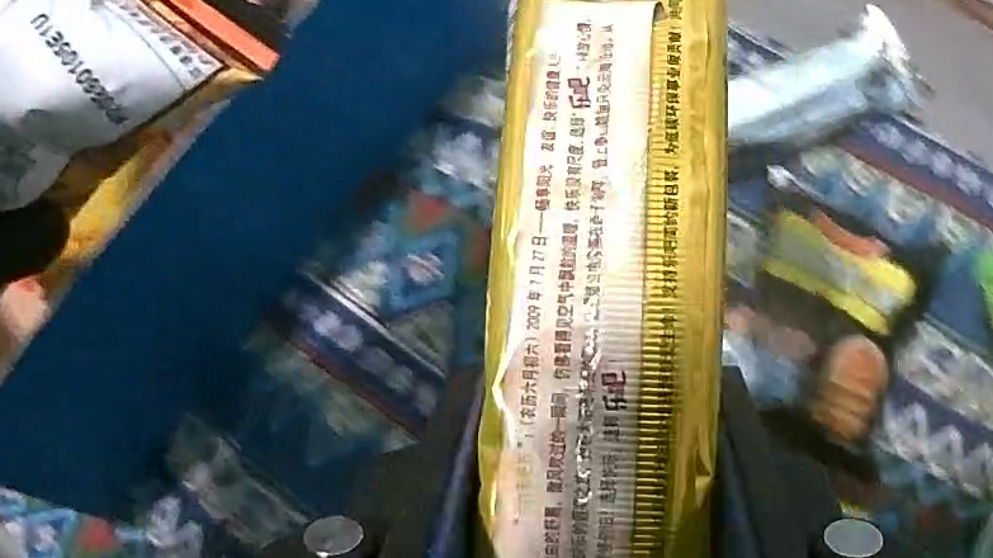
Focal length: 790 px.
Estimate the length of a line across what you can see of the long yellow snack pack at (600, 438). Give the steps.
Physical span ~ 2.9 cm
Opposite edges: (480, 429), (714, 447)
Span in the image = sqrt((714 - 480)**2 + (447 - 429)**2) = 235 px
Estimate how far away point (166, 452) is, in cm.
27.9
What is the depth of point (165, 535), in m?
0.257
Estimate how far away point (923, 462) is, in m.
0.288
